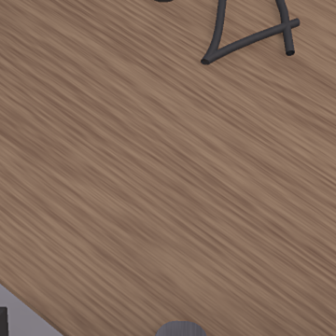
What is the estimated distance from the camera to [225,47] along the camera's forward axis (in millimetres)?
261

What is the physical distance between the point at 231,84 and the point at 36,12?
5.63 inches

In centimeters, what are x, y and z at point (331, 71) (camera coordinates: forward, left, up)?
(26.7, -11.4, 6.7)

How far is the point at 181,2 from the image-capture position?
0.282 m

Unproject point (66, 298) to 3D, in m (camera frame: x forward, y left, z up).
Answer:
(0.199, 0.052, -0.067)

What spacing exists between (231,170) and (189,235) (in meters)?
0.048

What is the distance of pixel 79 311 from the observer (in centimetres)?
19.7

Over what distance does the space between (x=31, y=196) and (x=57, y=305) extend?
6.1 cm

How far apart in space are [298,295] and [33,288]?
139 mm

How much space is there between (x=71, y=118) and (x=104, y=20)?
8.0cm

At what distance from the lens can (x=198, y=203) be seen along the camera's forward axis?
0.223 meters

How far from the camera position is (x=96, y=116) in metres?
0.241

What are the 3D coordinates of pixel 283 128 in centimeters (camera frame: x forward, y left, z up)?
(24.6, -7.4, 2.5)

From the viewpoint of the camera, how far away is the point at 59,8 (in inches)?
10.69

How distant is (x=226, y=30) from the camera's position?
0.900 feet

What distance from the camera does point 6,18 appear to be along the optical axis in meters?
0.265

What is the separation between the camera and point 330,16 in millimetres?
286
